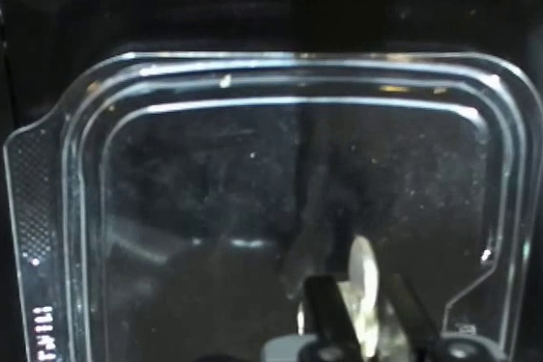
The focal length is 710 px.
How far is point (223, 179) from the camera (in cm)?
18.9
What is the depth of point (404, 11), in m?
0.177
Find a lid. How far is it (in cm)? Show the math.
Location: (213, 165)
Opposite edges: (17, 265), (534, 205)
Size in pixels = sqrt((534 - 17)^2 + (265 - 205)^2) = 520 px
Real size: about 14.4 cm
Distance from the camera = focal length * real size / size in pixels = 710 * 14.4 / 520 = 19.7 cm
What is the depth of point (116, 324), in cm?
20.1
